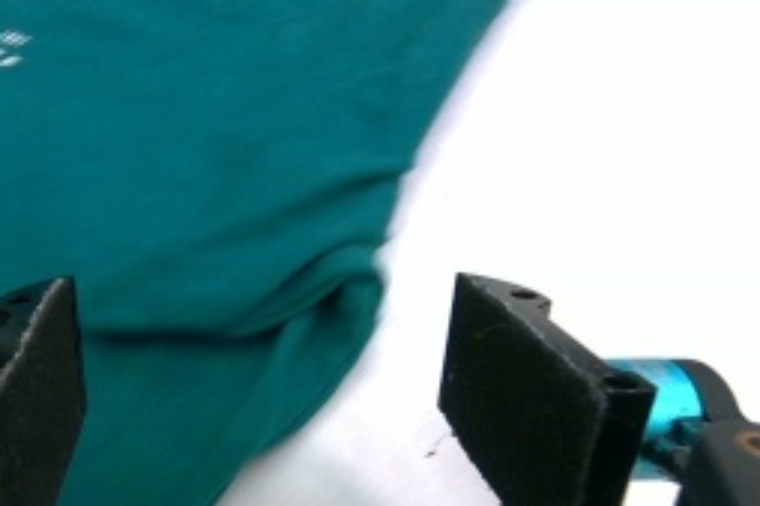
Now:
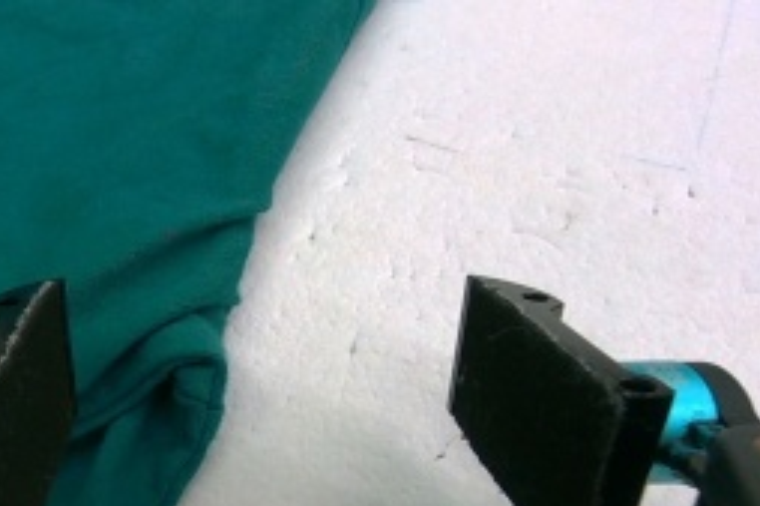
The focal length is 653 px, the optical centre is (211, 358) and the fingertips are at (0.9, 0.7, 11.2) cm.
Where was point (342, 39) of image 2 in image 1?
[476, 34]
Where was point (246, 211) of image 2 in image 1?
[398, 167]
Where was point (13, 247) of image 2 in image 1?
[198, 183]
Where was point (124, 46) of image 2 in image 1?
[281, 27]
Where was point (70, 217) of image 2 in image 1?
[242, 164]
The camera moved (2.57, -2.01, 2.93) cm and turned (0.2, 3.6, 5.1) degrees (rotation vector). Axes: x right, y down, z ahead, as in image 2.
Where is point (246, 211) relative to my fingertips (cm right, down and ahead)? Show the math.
Match in image 1: (398, 167)
Lens distortion: small
Without the rotation = (398, 167) rotated by (-0.2, -3.6, -5.1) degrees = (337, 159)
Parallax in x = 337 - 246 = 91 px
Pixels from centre = 337 - 211 = 126 px
Depth = (focal length · move right - pixels from centre · move ahead) / parallax = (653 · 2.57 - 126 · 2.93) / 91 = (1678.21 - 369.18) / 91 = 1309.03 / 91 = 14.4 cm
Right of the camera = (x - centre x) · depth / focal length = (246 - 211) · 14.4 / 653 = 0.8 cm
Down from the camera = (y - centre y) · depth / focal length = (211 - 358) · 14.4 / 653 = -3.2 cm
Offset = (right, down, depth) - fingertips = (0.8, -3.2, 14.4) - (0.9, 0.7, 11.2) = (-0.1, -3.9, 3.2) cm
Between the fingers? no
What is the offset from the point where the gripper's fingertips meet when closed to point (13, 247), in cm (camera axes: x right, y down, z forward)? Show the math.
Match in image 1: (198, 183)
Lens distortion: small
Without the rotation = (198, 183) rotated by (-0.2, -3.6, -5.1) degrees = (141, 188)
Parallax in x = 141 - 13 = 128 px
Pixels from centre = 141 - 211 = -70 px
Depth = (focal length · move right - pixels from centre · move ahead) / parallax = (653 · 2.57 - (-70) · 2.93) / 128 = (1678.21 - (-205.1)) / 128 = 1883.31 / 128 = 14.7 cm
Right of the camera = (x - centre x) · depth / focal length = (13 - 211) · 14.7 / 653 = -4.5 cm
Down from the camera = (y - centre y) · depth / focal length = (247 - 358) · 14.7 / 653 = -2.5 cm
Offset = (right, down, depth) - fingertips = (-4.5, -2.5, 14.7) - (0.9, 0.7, 11.2) = (-5.4, -3.2, 3.5) cm
Between the fingers? no
